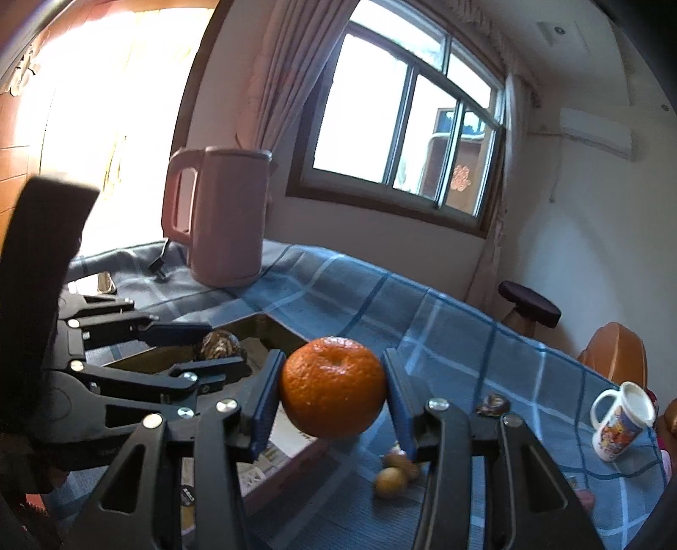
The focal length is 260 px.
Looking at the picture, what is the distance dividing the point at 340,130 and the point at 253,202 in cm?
107.5

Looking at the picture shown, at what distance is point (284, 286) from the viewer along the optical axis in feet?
1.431

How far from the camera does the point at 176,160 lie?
0.325 m

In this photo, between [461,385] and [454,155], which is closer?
[461,385]

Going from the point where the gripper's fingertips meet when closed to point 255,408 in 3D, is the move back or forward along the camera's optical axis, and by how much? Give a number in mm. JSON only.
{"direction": "back", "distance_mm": 57}

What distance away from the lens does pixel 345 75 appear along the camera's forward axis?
3.351 feet

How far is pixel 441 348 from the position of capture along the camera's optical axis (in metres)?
0.342

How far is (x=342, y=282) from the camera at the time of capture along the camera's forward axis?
17.24 inches

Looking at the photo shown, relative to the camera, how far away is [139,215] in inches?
35.15

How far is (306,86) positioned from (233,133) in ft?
1.186

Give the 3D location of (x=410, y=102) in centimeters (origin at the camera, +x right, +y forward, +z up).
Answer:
(48.5, 121.8, 114.2)

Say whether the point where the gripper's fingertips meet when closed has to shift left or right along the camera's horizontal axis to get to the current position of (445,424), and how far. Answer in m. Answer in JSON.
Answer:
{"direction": "right", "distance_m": 0.032}

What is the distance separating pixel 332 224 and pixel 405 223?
52.1cm

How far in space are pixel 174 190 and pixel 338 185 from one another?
105.6 centimetres

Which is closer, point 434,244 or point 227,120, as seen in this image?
point 227,120

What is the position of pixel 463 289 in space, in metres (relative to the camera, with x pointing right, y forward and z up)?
(1.267, 2.243, 0.002)

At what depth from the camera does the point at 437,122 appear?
1430mm

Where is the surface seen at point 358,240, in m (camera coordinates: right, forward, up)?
(0.156, 1.442, 0.281)

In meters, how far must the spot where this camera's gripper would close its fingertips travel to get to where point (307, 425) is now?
0.046

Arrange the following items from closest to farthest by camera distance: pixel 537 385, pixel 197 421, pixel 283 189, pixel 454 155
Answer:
1. pixel 197 421
2. pixel 537 385
3. pixel 283 189
4. pixel 454 155

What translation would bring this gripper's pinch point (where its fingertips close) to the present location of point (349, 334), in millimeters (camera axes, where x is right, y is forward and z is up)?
(25, 230, -26)

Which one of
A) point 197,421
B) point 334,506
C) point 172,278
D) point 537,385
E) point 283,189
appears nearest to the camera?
point 197,421

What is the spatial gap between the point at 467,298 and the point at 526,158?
62.61 inches

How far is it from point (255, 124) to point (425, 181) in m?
1.257

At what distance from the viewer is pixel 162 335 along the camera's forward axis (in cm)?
14.4

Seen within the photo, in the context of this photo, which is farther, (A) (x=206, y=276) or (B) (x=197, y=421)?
(A) (x=206, y=276)

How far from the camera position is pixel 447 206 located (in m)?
1.781
